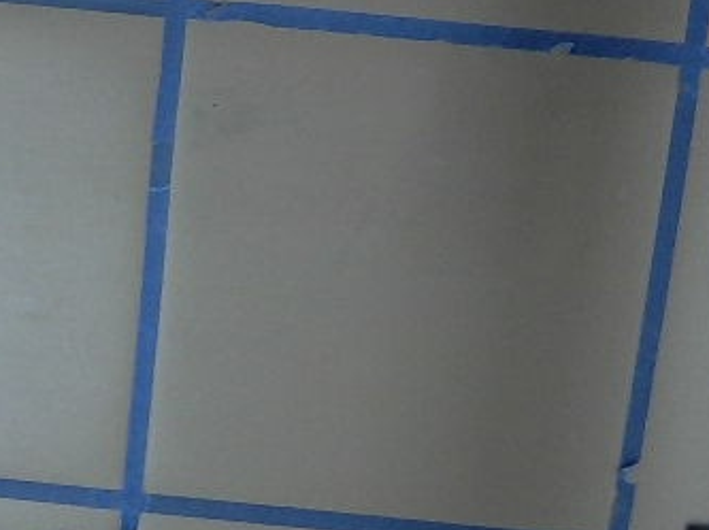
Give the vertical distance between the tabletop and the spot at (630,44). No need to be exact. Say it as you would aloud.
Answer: zero millimetres
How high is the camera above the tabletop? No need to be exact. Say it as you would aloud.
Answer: four hundred sixty-one millimetres
